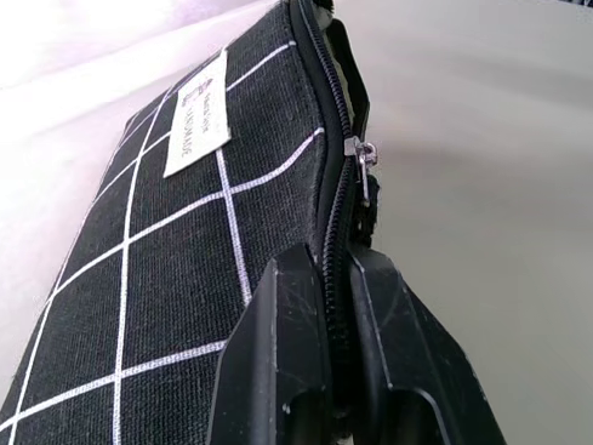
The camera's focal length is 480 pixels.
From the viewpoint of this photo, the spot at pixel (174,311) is 11.5 centimeters away.
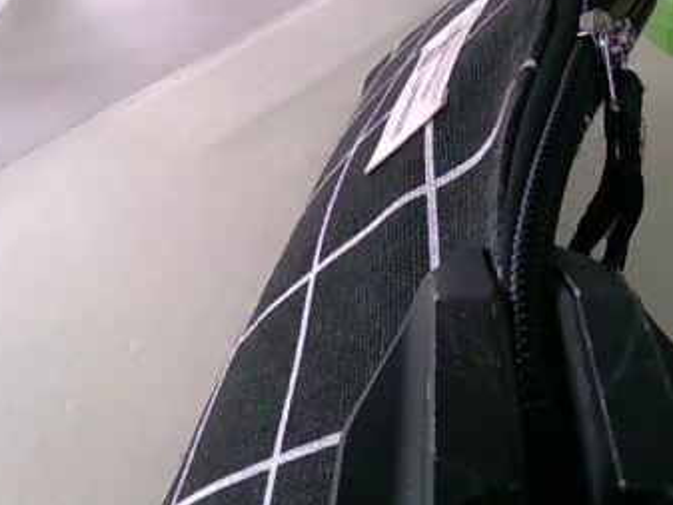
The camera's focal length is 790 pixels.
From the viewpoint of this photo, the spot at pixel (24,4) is 37.5 centimeters away.
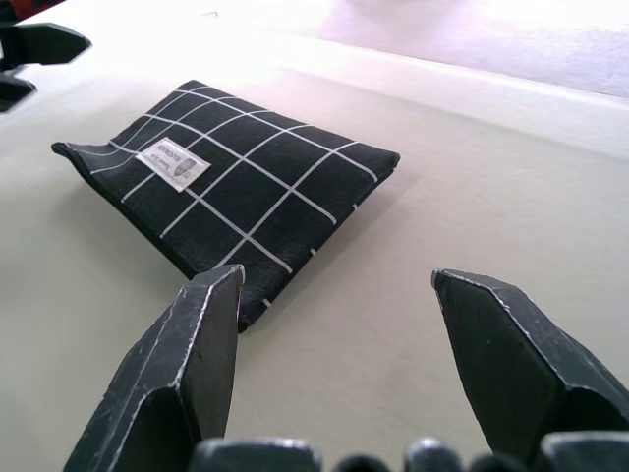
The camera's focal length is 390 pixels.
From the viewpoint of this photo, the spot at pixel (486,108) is 23.7 centimeters away.
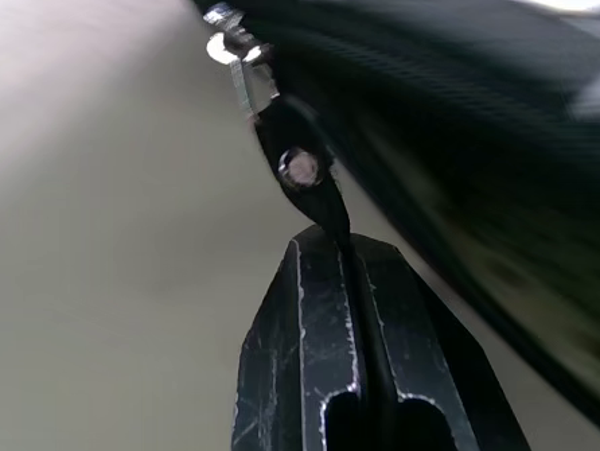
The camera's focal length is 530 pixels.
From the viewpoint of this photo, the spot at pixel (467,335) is 6.8 centimeters away.
